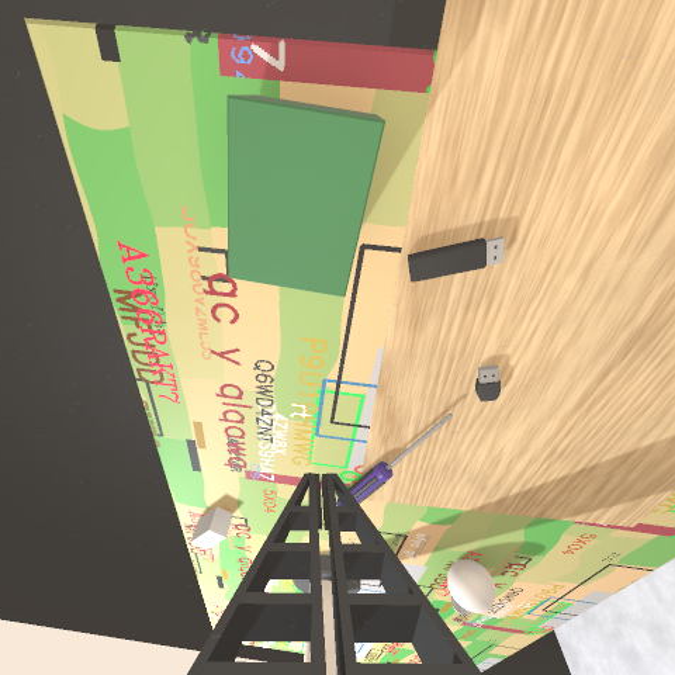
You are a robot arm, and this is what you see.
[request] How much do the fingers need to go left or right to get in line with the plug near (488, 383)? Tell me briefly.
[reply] For the plug near (488, 383): 122mm to the right.
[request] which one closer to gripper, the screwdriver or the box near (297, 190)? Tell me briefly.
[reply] It's the box that's closer.
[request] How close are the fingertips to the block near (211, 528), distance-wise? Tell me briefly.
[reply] 301mm away.
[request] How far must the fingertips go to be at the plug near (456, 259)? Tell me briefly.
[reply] Around 135mm to the plug near (456, 259).
